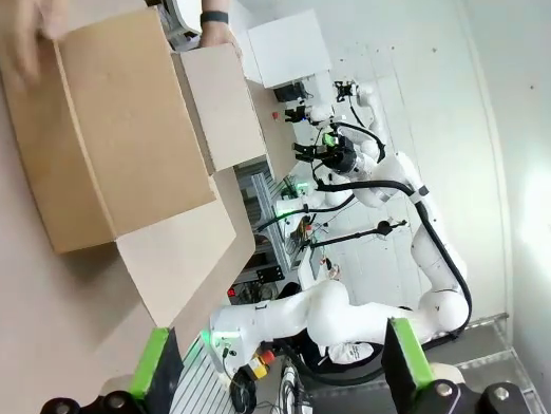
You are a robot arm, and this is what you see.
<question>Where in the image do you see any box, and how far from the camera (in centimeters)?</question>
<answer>(x=117, y=134), 39cm</answer>
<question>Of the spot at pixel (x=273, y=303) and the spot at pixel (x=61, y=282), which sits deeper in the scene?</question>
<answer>The spot at pixel (x=273, y=303).</answer>
